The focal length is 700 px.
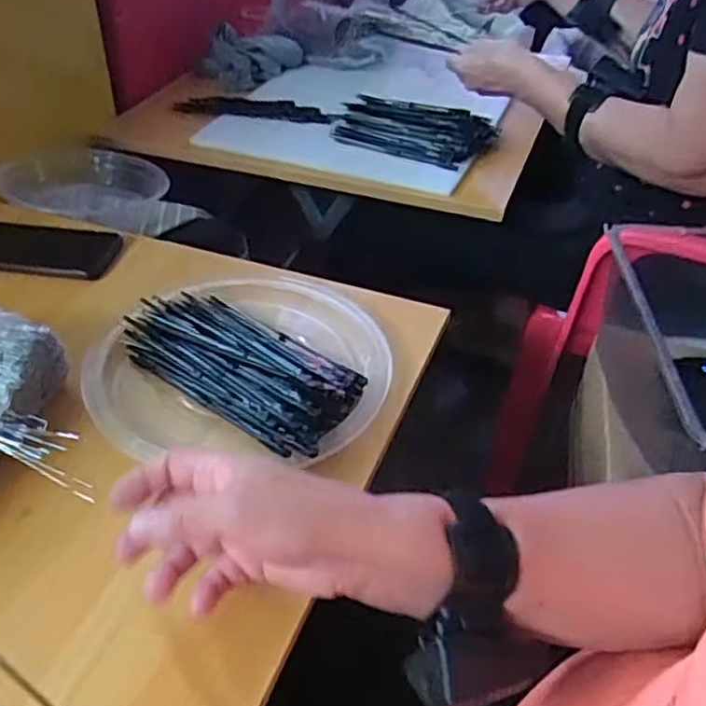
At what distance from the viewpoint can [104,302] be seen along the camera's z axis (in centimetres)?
61.9

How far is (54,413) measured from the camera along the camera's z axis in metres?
0.505

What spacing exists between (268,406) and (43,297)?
276mm

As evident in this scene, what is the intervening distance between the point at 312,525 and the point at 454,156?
0.698m

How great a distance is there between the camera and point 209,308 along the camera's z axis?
59.2 cm

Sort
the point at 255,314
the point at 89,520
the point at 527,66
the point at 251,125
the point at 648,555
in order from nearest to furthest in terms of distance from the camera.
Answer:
the point at 648,555 < the point at 89,520 < the point at 255,314 < the point at 527,66 < the point at 251,125

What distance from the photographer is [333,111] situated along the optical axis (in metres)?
1.020

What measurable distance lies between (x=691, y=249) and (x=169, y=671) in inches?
27.82

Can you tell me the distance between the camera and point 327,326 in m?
0.601

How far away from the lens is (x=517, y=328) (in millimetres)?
1359

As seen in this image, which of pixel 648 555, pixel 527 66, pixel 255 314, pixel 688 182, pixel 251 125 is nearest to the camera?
pixel 648 555

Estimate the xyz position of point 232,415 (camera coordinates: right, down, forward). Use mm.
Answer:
(-88, 46, 502)

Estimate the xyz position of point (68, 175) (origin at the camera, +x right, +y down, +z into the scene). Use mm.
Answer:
(-376, -233, 898)

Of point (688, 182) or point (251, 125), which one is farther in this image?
point (251, 125)

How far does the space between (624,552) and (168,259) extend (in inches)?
18.71

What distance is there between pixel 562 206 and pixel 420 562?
68.4 cm

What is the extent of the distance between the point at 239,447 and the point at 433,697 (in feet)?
0.705

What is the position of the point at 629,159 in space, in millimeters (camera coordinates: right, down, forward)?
(295, -208, 806)

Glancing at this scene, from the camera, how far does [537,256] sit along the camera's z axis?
99.2cm

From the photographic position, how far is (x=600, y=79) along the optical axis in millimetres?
850

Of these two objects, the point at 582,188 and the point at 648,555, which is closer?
the point at 648,555

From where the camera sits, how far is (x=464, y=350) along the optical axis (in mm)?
1390

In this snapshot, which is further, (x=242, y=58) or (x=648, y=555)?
(x=242, y=58)
